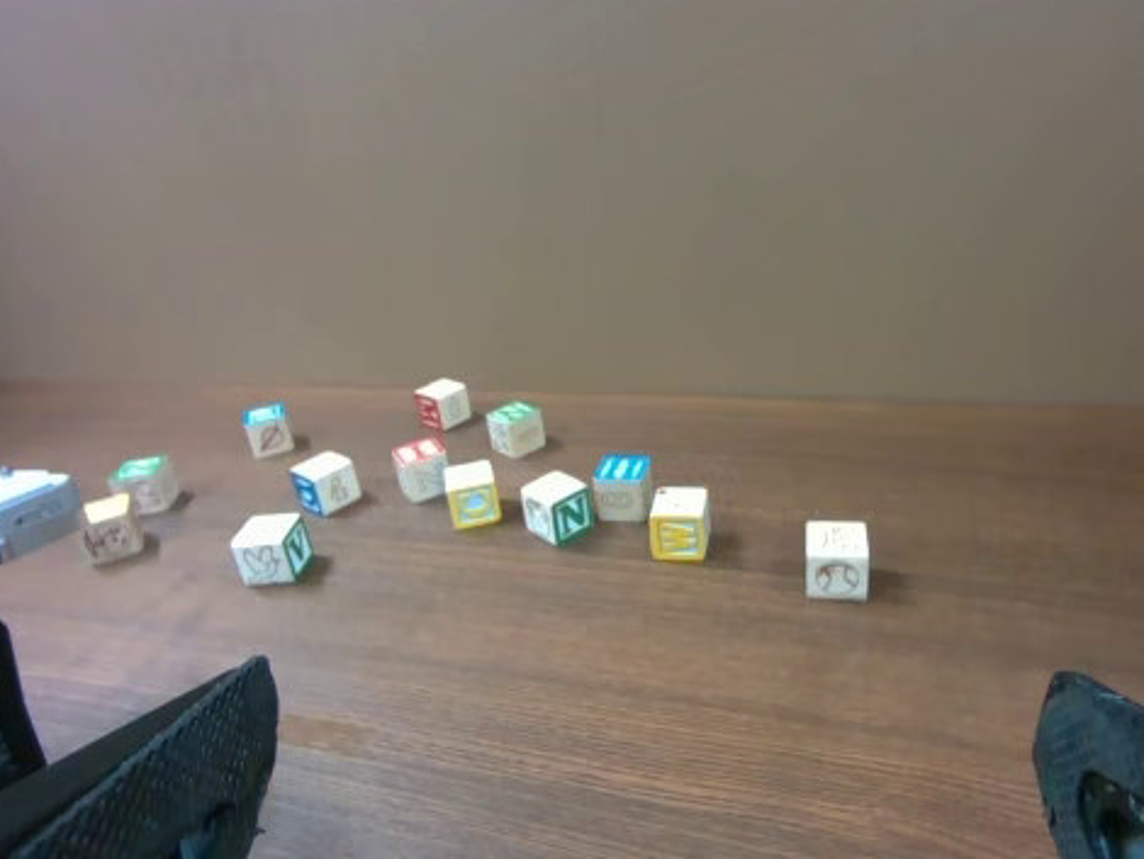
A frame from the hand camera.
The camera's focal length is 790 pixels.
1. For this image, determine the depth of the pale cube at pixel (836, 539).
approx. 15.7 inches
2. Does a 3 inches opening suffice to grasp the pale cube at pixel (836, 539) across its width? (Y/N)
Y
